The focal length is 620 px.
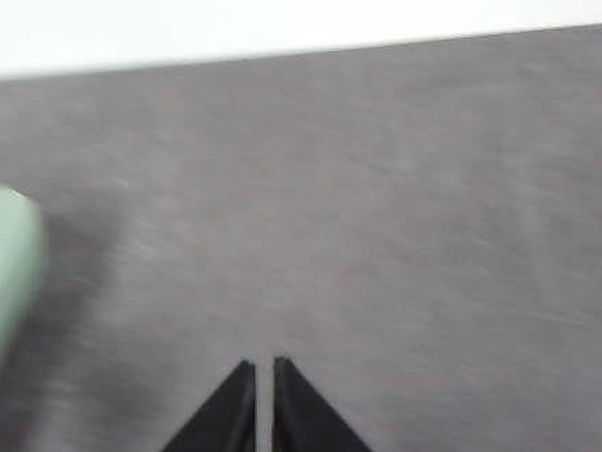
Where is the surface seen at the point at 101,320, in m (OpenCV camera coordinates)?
(-0.107, 0.051, 0.328)

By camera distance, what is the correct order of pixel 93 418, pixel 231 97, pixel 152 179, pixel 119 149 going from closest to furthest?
pixel 93 418
pixel 152 179
pixel 119 149
pixel 231 97

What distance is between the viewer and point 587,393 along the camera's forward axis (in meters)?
0.273

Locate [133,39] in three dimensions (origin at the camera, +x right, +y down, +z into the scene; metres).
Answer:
(-0.185, -0.206, 0.682)

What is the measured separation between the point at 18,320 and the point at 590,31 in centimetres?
63.9

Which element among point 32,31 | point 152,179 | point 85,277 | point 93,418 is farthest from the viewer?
point 32,31

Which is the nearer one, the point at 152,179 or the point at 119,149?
the point at 152,179

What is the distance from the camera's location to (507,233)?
377 mm

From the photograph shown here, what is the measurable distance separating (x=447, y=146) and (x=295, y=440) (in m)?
0.415

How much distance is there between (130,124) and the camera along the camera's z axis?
557 mm

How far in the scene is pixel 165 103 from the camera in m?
0.595

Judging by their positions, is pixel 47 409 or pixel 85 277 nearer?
pixel 47 409

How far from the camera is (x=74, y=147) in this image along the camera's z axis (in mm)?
520

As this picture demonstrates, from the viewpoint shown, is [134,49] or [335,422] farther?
[134,49]

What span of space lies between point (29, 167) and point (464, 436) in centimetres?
39.3

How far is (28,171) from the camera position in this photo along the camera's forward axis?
0.486 metres

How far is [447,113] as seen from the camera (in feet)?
1.739

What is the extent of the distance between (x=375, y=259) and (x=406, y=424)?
11.8 cm

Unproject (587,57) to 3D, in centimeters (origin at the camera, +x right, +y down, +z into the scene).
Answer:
(27.3, -16.1, 61.9)

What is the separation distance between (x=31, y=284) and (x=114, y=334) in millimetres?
53

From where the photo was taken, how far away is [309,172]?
45.8 centimetres

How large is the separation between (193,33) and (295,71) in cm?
12.9

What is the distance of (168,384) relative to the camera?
28.7cm
